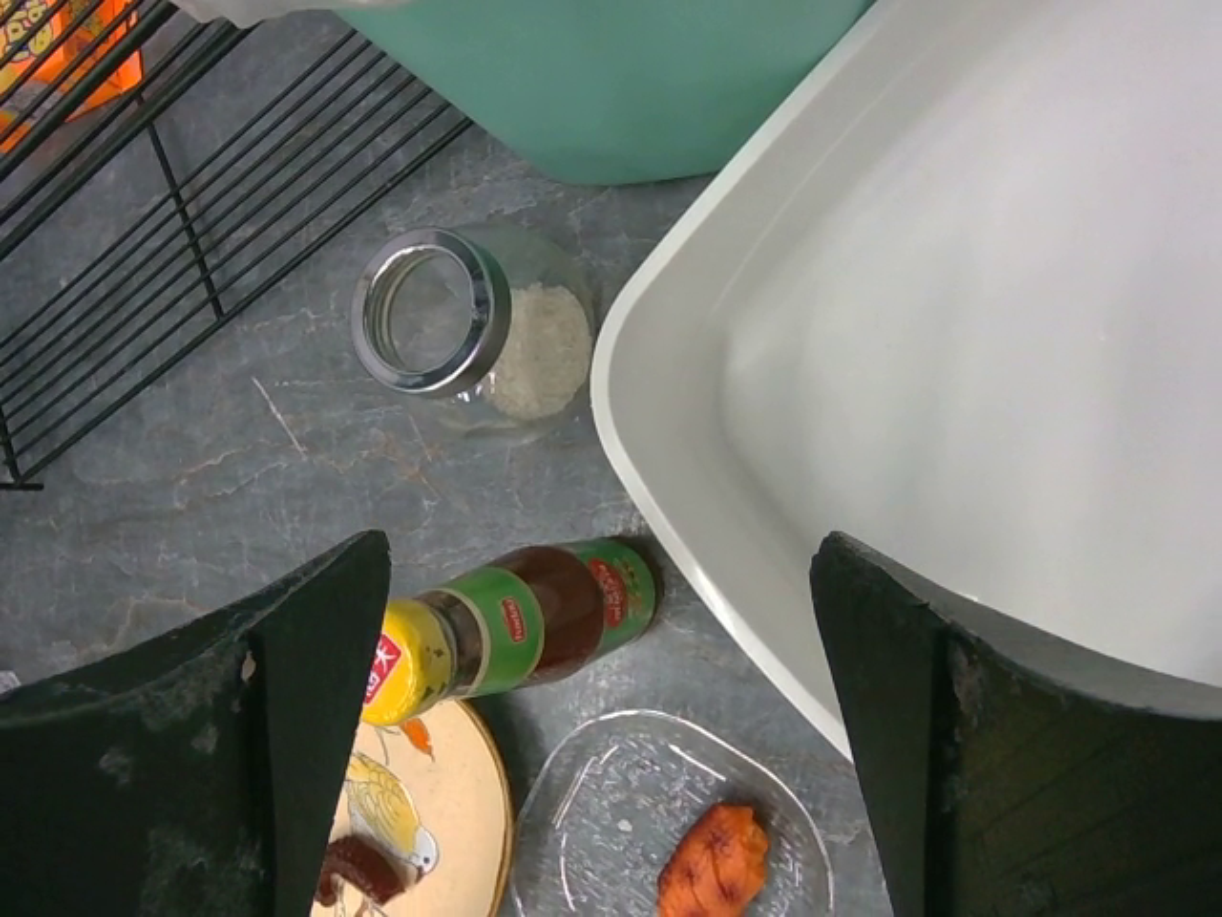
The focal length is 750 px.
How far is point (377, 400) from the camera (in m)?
0.433
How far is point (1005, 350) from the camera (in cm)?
31.7
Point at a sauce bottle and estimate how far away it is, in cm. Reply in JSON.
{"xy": [537, 612], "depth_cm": 25.1}
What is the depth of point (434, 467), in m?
0.417
